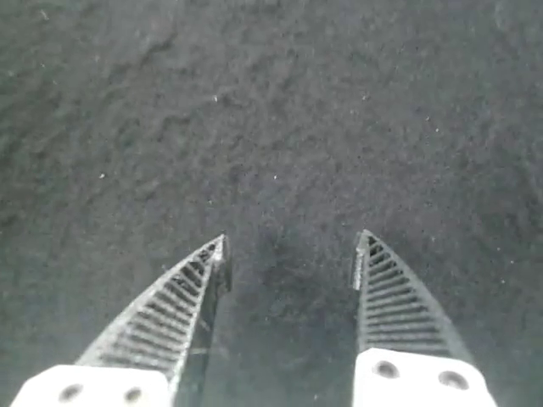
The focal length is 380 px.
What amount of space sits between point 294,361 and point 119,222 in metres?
0.081

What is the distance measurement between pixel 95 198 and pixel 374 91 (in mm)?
116

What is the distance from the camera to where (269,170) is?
14.8 centimetres

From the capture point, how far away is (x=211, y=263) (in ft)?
0.370

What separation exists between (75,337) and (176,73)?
10.4 cm

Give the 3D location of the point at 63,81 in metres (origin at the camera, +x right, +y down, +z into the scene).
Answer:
(-0.077, -0.044, 0.147)

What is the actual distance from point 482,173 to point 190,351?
0.426 feet

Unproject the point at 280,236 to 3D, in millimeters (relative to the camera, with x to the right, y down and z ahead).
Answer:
(5, 15, 144)

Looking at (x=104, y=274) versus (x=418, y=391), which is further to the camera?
(x=104, y=274)

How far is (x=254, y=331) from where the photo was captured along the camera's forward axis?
13.9cm

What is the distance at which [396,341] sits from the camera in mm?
88

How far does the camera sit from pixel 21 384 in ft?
0.432

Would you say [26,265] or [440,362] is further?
[26,265]

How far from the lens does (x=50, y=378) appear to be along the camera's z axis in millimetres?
74

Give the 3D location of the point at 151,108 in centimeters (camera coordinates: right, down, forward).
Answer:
(-4.4, -3.4, 14.8)

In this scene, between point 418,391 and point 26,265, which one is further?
point 26,265

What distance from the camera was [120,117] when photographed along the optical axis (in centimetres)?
14.7

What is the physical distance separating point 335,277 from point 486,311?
5.9 cm

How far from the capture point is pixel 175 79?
0.150 m

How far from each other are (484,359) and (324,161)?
94 mm

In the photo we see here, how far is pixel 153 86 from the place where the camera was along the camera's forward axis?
0.490 ft
